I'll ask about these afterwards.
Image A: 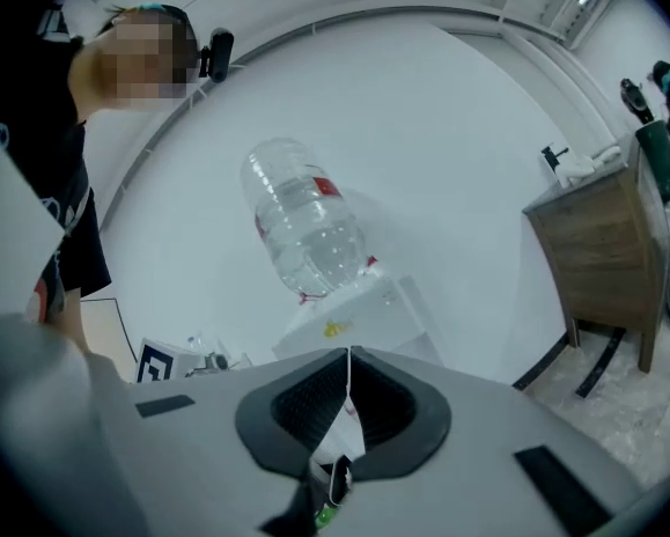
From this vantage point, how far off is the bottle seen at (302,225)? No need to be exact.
about 348 mm
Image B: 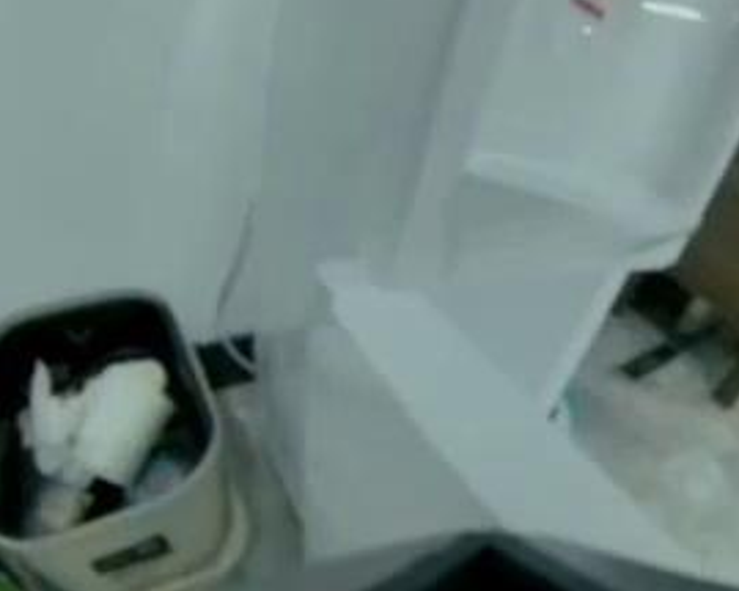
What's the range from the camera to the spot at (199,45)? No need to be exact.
about 398 mm
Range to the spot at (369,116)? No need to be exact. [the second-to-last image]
about 602 mm
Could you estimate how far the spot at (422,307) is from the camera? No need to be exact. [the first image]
about 252 mm
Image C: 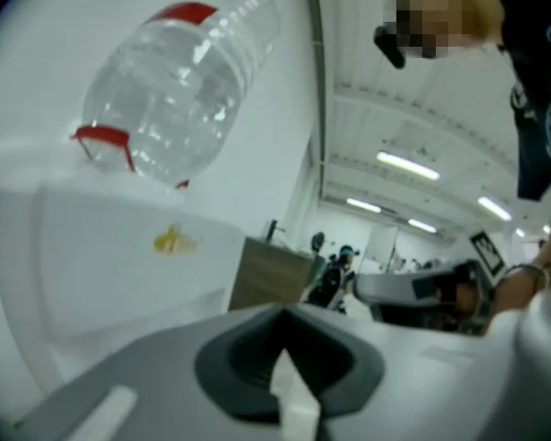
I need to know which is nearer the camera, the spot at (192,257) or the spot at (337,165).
the spot at (192,257)
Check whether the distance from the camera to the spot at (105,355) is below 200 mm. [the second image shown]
no
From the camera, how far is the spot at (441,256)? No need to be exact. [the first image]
about 544 mm
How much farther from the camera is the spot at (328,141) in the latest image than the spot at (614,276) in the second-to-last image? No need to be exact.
2148 mm
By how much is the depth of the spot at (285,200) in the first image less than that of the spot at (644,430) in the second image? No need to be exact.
284 mm
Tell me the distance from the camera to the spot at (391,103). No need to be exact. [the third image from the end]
about 579 mm
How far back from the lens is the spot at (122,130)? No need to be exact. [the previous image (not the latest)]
about 414 mm
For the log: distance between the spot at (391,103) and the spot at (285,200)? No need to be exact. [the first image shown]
about 740 mm
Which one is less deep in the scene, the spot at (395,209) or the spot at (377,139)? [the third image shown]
the spot at (377,139)
